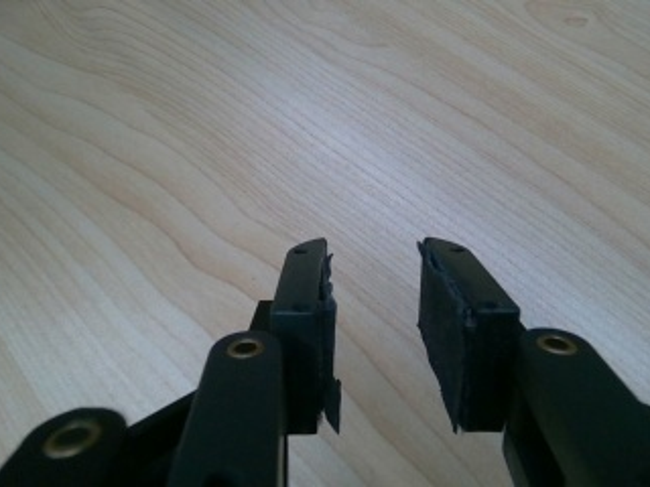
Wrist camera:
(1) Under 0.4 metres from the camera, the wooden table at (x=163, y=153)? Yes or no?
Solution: Yes
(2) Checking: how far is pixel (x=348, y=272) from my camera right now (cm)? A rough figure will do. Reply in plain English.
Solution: In this image, the depth of pixel (x=348, y=272) is roughly 16 centimetres.
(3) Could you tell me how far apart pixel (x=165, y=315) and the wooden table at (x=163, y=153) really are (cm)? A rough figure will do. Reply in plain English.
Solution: Measured point to point, pixel (x=165, y=315) and the wooden table at (x=163, y=153) are 7 centimetres apart.
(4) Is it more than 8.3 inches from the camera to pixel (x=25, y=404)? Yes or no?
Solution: No
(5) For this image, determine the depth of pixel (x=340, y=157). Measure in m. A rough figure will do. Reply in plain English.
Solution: The range from the camera to pixel (x=340, y=157) is 0.18 metres.
